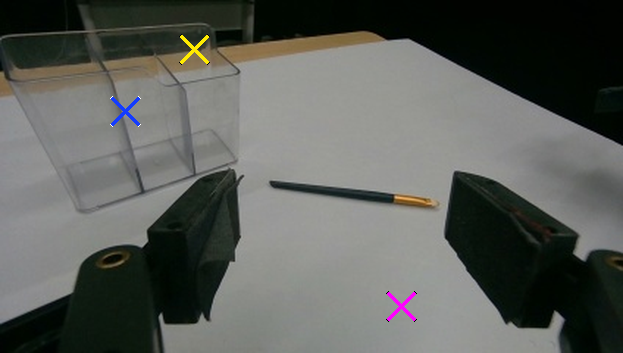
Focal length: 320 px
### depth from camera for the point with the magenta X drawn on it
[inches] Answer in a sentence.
The range from the camera to the point with the magenta X drawn on it is 8.3 in.

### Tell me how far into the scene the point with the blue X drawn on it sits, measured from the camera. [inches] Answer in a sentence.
The z-distance from the camera to the point with the blue X drawn on it is 7.8 in.

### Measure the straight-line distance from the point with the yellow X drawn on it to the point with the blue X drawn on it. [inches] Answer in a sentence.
The estimated distance from the point with the blue X drawn on it to the point with the yellow X drawn on it is 3.5 in.

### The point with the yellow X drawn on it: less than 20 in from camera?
yes

